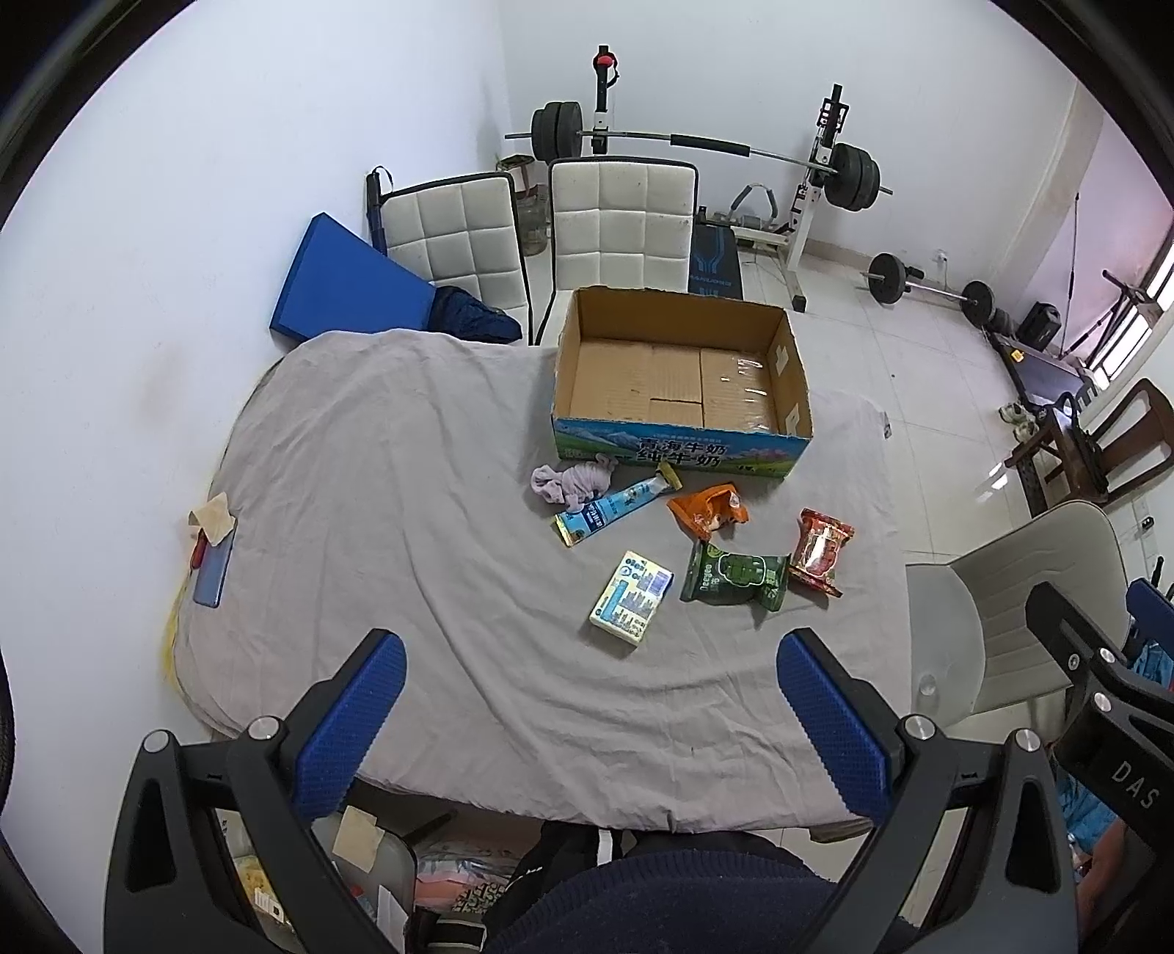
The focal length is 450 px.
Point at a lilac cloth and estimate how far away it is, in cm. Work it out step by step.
Pixel: (573, 481)
Edges: (534, 492), (610, 481)
Size in the image = sqrt((610 - 534)^2 + (492 - 481)^2) = 77 px
Real size: about 9.7 cm
Depth = focal length * real size / size in the image = 450 * 9.7 / 77 = 56.7 cm
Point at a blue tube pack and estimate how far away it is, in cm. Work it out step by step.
Pixel: (613, 508)
Edges: (560, 533), (675, 472)
Size in the image = sqrt((675 - 560)^2 + (533 - 472)^2) = 130 px
Real size: about 16.7 cm
Depth = focal length * real size / size in the image = 450 * 16.7 / 130 = 57.8 cm
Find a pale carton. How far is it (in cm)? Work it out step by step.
Pixel: (632, 599)
Edges: (612, 634), (650, 560)
Size in the image = sqrt((650 - 612)^2 + (634 - 560)^2) = 83 px
Real size: about 9.4 cm
Depth = focal length * real size / size in the image = 450 * 9.4 / 83 = 51.0 cm
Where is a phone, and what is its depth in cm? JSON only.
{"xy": [213, 573], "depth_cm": 51.6}
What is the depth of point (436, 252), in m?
1.019
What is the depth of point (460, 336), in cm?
106.0
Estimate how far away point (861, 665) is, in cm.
47.0
